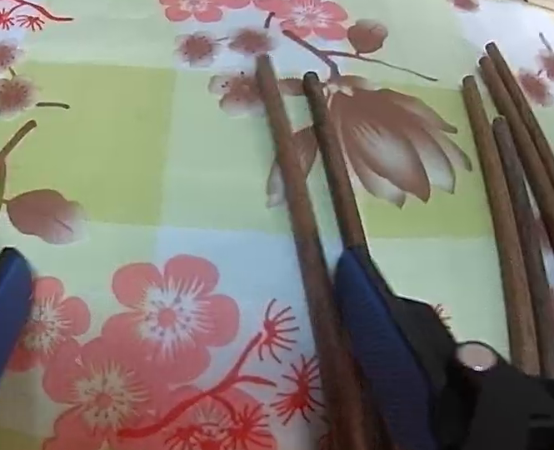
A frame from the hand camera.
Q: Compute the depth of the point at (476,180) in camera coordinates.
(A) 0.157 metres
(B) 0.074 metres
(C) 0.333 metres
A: A
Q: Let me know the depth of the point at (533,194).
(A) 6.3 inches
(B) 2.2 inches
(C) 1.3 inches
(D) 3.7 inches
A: A
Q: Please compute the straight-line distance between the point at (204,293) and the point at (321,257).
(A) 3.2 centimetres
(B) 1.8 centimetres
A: A
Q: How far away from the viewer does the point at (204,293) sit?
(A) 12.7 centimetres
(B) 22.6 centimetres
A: A
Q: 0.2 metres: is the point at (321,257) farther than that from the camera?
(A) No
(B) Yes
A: A
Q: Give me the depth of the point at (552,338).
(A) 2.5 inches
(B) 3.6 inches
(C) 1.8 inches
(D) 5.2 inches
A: D
